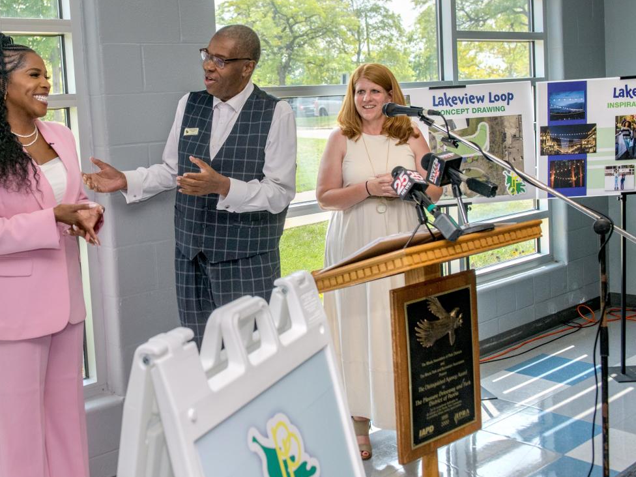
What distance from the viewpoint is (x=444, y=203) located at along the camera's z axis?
388 centimetres

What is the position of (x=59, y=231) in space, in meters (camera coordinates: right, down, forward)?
(-0.75, -0.02, 2.27)

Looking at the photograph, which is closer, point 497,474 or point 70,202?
point 70,202

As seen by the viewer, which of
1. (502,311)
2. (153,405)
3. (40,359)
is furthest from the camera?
(502,311)

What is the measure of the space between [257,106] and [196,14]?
614mm

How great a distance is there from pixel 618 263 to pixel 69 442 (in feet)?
14.4

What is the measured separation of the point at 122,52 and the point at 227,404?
209cm

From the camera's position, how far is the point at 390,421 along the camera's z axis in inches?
122

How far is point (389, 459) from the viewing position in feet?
10.6

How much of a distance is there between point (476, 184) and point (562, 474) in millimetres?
1553

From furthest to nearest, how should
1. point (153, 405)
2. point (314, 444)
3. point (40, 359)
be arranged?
point (40, 359) > point (314, 444) > point (153, 405)

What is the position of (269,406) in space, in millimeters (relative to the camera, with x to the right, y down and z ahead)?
(-73, 251, 1181)

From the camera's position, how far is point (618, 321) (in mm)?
5168

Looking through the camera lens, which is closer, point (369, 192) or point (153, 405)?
point (153, 405)

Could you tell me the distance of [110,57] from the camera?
2.83 m

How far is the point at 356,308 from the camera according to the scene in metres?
3.11

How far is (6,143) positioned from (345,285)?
1.04 m

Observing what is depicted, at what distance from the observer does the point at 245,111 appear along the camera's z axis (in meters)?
2.71

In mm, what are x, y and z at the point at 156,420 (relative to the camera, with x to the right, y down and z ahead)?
(-218, 246, 1062)

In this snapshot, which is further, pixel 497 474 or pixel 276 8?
pixel 276 8

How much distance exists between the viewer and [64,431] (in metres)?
2.38

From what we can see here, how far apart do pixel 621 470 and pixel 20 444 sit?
7.26 feet

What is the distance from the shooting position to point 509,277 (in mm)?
4949
